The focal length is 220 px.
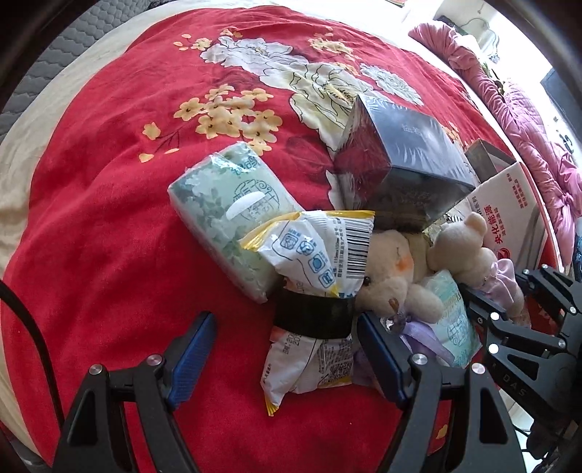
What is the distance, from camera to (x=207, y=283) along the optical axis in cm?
11.3

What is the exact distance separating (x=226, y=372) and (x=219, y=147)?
146 millimetres

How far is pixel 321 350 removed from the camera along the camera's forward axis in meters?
0.097

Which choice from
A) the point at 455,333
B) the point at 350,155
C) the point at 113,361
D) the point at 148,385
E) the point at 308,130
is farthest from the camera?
the point at 308,130

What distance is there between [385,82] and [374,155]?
0.259m

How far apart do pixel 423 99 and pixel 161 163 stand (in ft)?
1.260

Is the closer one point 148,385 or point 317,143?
point 148,385

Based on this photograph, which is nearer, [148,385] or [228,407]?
[148,385]

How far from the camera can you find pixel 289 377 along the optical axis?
96 mm

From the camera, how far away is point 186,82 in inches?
6.31

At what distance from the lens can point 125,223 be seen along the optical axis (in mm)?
105

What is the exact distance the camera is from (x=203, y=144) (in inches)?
5.55

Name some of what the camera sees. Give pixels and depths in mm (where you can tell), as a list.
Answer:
- grey headboard (55, 44)
- larger green tissue pack (226, 211): 104 mm
- white snack packet (317, 255): 90 mm

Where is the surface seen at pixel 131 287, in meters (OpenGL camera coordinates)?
(-0.087, -0.018, -0.101)

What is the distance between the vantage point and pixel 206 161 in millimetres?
107

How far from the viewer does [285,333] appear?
10.1cm

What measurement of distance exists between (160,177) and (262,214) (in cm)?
7.3

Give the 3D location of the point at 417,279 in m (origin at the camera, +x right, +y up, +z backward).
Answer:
(0.099, -0.019, -0.151)
